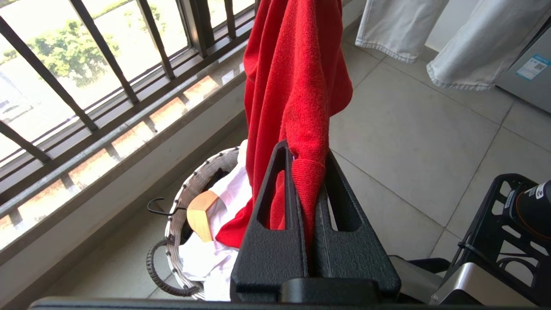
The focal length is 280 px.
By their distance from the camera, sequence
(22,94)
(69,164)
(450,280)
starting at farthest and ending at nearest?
1. (69,164)
2. (22,94)
3. (450,280)

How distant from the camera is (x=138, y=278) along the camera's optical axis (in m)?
0.881

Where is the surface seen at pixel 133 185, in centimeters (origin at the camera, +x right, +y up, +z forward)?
(-44.7, -8.2, 87.2)

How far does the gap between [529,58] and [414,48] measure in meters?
0.859

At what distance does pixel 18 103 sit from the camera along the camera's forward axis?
2.064 ft

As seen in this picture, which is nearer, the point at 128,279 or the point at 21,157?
the point at 21,157

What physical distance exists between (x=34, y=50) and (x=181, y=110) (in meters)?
0.364

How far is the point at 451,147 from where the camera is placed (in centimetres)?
117.9

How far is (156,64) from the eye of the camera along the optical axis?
0.856m

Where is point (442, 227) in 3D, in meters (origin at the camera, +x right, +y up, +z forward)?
(0.601, -0.245, 1.001)

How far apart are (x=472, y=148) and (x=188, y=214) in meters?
1.184

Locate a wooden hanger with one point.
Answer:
[202,213]

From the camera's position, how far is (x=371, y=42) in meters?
0.828

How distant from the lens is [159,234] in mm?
957

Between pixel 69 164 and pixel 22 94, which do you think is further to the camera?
pixel 69 164

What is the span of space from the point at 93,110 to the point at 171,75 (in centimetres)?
23.6

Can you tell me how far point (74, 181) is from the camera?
739mm

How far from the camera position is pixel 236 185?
67.2 centimetres
